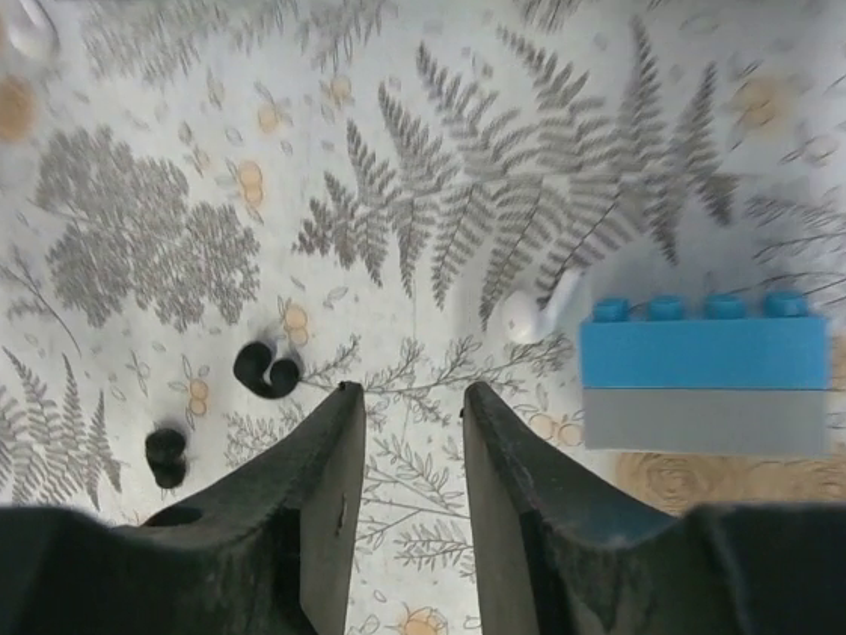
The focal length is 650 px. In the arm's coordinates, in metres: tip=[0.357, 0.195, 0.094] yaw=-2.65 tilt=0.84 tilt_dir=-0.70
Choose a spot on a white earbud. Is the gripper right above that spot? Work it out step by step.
White earbud: at (530, 314)
Spot straight below the gripper: (507, 343)
Gap right in the image ≈ 0.008 m
Gap up in the image ≈ 0.011 m
Image right, in the arm's axes = (cos(yaw), sin(yaw)) = (cos(-2.65), sin(-2.65)) = (-0.882, -0.472)
Image up, in the arm's axes = (-sin(yaw), cos(yaw)) = (0.472, -0.882)
Move = gap right * image right + gap up * image up = 0.008 * (-0.882, -0.472) + 0.011 * (0.472, -0.882) = (-0.002, -0.013) m
Target = tip + move = (0.357, 0.195) + (-0.002, -0.013) = (0.355, 0.182) m
Distance to move = sqrt((-0.002)^2 + (-0.013)^2) = 0.013 m
Lined up (within 0.02 m)? 0.013 < 0.02, so yes
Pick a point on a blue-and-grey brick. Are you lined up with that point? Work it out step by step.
Blue-and-grey brick: at (703, 380)
Spot straight below the gripper: (507, 343)
Gap right in the image ≈ 0.062 m
Gap up in the image ≈ -0.004 m
Image right, in the arm's axes = (cos(yaw), sin(yaw)) = (cos(-2.65), sin(-2.65)) = (-0.882, -0.472)
Image up, in the arm's axes = (-sin(yaw), cos(yaw)) = (0.472, -0.882)
Move = gap right * image right + gap up * image up = 0.062 * (-0.882, -0.472) + (-0.004) * (0.472, -0.882) = (-0.057, -0.026) m
Target = tip + move = (0.357, 0.195) + (-0.057, -0.026) = (0.300, 0.169) m
Distance to move = sqrt((-0.057)^2 + (-0.026)^2) = 0.063 m
Lined up (within 0.02 m)? 0.063 >= 0.02, so no
